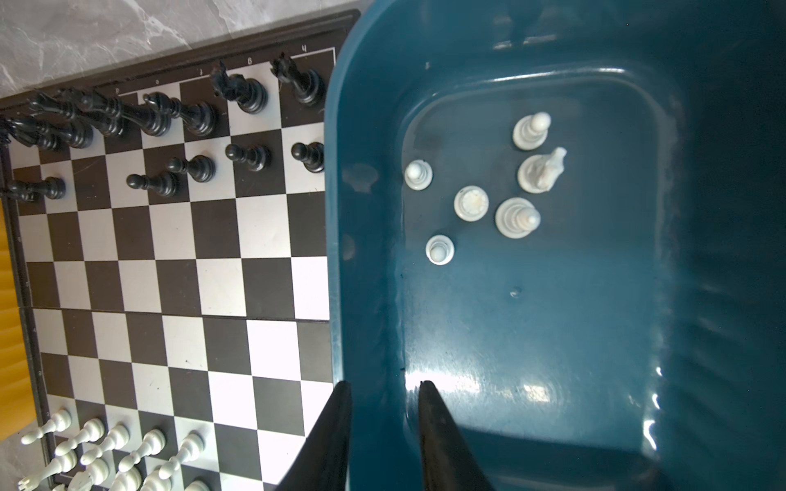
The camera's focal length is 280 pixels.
1. Wedging a spacer between the small black pawn at (200, 167) and the white pawn at (530, 130), should it be placed just left or right of the white pawn at (530, 130) in the image?
Left
2. To make the small black pawn at (200, 167) bump the white pawn at (530, 130) by a sideways shove, should the shove go rightward or leftward, as the camera sees it?
Rightward
